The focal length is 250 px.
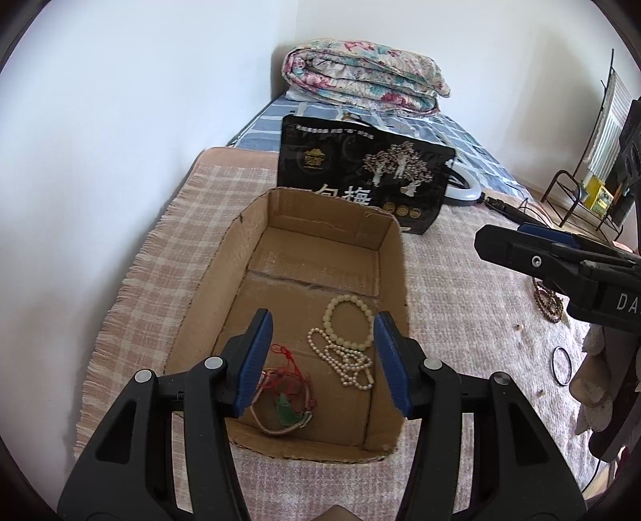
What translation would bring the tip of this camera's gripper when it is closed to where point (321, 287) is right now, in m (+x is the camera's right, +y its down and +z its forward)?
(0.001, 0.003, 0.146)

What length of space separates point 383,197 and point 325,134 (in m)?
0.12

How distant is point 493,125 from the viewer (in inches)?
50.89

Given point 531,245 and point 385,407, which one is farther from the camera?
point 385,407

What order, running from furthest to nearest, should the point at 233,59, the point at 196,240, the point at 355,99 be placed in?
the point at 355,99 > the point at 233,59 > the point at 196,240

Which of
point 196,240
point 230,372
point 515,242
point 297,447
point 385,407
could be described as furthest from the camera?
point 196,240

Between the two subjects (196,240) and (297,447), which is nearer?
(297,447)

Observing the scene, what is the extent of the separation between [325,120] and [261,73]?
27.43 inches

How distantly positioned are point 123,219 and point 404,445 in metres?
0.42

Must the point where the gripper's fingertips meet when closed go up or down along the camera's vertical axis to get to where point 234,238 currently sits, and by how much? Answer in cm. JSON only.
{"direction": "up", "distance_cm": 5.0}

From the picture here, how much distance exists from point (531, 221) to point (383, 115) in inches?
29.30

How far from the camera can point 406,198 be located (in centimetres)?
32.9

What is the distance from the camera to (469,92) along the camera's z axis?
1.16 m

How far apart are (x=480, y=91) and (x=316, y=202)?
5.587 ft

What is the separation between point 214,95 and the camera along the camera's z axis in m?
0.44

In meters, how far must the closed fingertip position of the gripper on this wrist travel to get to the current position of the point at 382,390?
0.12

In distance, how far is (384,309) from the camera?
0.25m

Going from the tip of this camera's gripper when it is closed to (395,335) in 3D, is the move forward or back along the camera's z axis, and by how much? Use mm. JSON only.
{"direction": "back", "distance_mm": 36}

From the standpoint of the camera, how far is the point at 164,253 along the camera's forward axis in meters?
0.28

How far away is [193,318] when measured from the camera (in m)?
0.18

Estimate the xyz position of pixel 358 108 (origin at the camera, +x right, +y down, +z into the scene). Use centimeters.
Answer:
(16.3, -63.9, 94.9)

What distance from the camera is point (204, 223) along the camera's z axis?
1.091 feet

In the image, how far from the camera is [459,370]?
0.734ft

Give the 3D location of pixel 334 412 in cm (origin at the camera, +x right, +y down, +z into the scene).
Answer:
(1.1, 14.2, 18.6)

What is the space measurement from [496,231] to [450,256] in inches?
10.53

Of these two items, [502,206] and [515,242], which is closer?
[515,242]

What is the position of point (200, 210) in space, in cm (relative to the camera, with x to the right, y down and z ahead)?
(-18.9, -6.7, 34.9)
